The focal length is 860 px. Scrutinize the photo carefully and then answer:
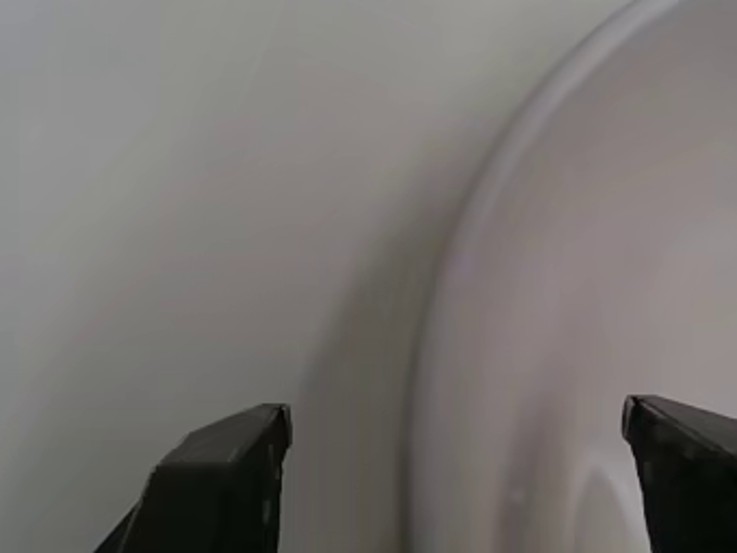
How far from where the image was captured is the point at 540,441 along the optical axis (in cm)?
10.6

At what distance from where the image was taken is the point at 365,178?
0.141 meters

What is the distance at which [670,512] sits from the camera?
0.085 meters

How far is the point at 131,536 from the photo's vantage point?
69mm

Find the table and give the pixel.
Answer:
(5, 165)

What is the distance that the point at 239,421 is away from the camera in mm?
90

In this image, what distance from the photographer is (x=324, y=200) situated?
0.140 metres

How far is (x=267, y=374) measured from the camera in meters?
0.128
